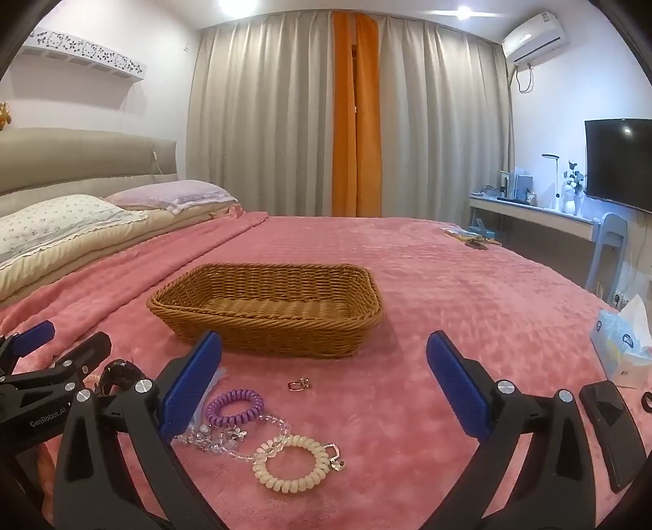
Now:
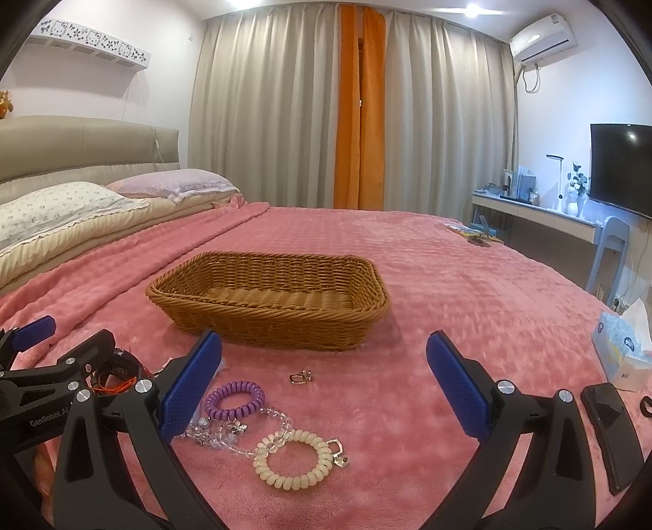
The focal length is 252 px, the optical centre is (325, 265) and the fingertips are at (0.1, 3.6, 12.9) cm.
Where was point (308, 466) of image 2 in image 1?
[306, 470]
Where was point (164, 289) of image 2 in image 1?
[165, 301]
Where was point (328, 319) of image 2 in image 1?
[324, 327]
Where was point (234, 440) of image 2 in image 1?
[234, 445]
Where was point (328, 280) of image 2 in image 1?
[325, 289]
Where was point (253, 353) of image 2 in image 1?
[252, 362]
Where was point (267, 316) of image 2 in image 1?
[265, 325]
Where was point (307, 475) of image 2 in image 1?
[304, 479]
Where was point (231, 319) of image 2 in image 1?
[230, 329]
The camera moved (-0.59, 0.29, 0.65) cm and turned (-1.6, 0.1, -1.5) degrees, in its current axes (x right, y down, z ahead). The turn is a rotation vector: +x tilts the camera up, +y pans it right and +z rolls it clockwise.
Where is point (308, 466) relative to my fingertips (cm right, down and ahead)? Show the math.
Match in image 1: (306, 470)
Lens distortion: too large to triangulate
Estimated depth ≈ 13.3 cm
Right of the camera ≈ -1.2 cm
Down from the camera ≈ 14.0 cm
Offset = (right, down, depth) - fingertips = (-1.2, 14.0, 13.3) - (0.1, 3.6, 12.9) = (-1.3, 10.4, 0.4) cm
Between the fingers? no
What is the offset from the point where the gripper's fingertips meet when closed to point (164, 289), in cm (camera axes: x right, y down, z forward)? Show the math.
Match in image 1: (165, 301)
Lens distortion: too large to triangulate
Estimated depth ≈ 27.7 cm
Right of the camera ≈ -20.8 cm
Down from the camera ≈ 3.1 cm
Offset = (right, down, depth) - fingertips = (-20.8, 3.1, 27.7) - (0.1, 3.6, 12.9) = (-20.9, -0.5, 14.8) cm
Between the fingers? no
